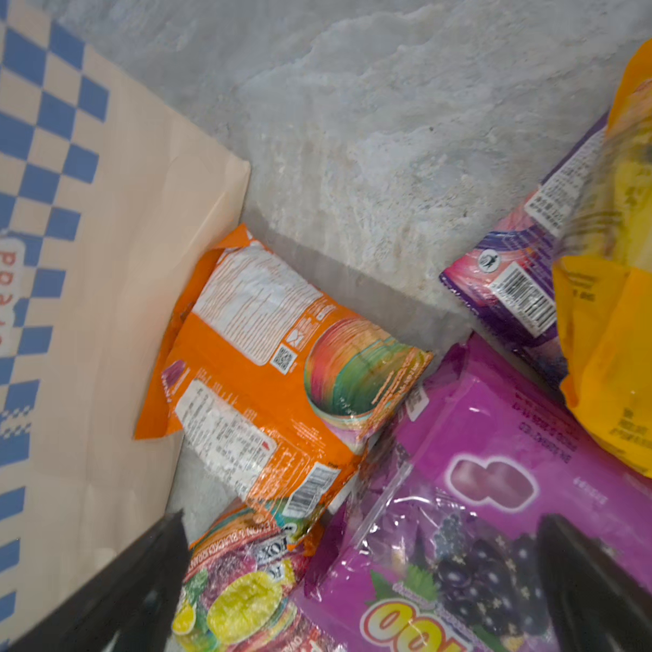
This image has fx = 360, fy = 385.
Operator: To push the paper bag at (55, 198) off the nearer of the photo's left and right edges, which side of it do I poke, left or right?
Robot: right
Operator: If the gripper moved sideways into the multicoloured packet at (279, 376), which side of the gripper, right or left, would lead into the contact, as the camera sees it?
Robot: left
